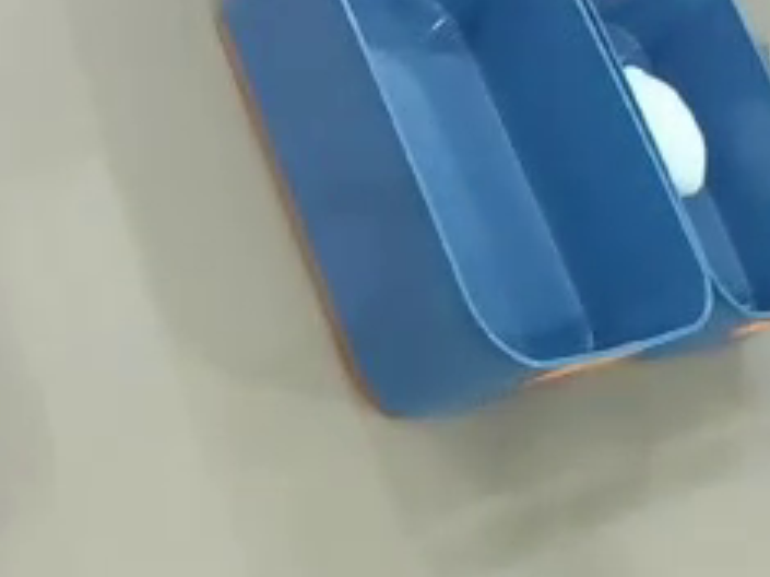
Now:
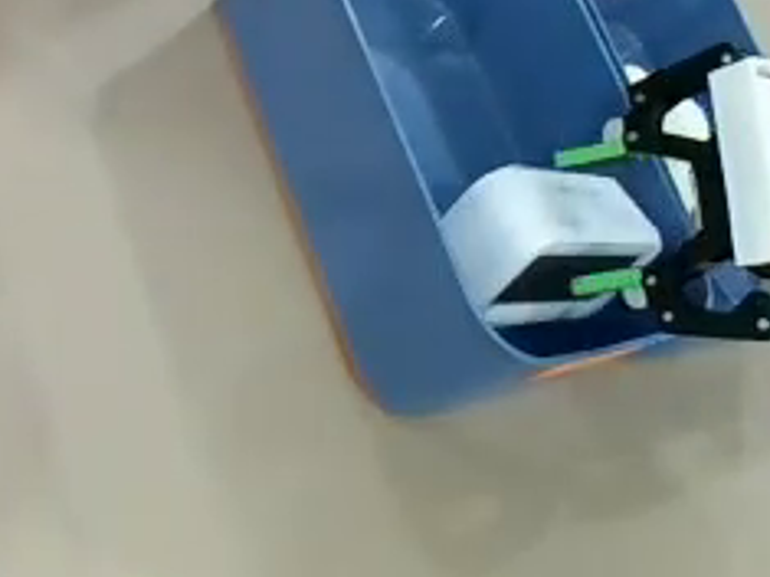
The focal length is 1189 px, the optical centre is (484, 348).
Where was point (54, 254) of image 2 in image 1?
[53, 256]
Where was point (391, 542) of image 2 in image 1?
[391, 545]
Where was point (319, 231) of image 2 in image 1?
[319, 233]
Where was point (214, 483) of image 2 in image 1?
[214, 486]
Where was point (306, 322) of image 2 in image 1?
[306, 325]
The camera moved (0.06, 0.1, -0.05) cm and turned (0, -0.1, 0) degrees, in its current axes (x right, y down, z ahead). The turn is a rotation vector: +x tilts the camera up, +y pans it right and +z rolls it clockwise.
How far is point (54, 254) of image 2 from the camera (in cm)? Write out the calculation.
Same point in image 1: (53, 256)
Lens distortion: too large to triangulate
Depth by eye ≈ 48.9 cm
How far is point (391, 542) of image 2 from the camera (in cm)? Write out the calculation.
Same point in image 1: (391, 545)
Lens distortion: small
With the camera's turn undone = (391, 545) rotated by (0, 0.1, 0) degrees = (393, 545)
Disparity in y = 545 - 542 = 3 px, too small to triangulate
Depth by eye ≈ 55.8 cm
